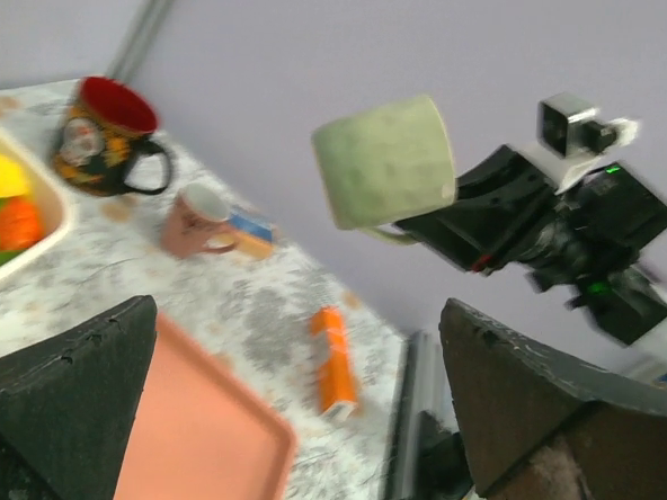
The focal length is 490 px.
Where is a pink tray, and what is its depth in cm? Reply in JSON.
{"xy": [210, 449], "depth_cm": 45.3}
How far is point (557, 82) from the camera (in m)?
0.70
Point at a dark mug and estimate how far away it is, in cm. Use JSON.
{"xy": [85, 161], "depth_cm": 57.5}
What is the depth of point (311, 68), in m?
0.79
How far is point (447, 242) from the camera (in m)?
0.40
